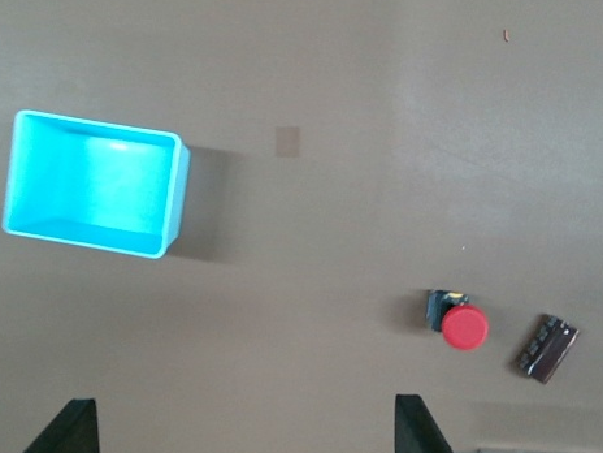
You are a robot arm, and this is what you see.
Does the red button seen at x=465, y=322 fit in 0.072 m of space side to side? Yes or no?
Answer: yes
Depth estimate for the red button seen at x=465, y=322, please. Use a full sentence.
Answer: Relative to the camera, the red button seen at x=465, y=322 sits at a depth of 41.7 cm.
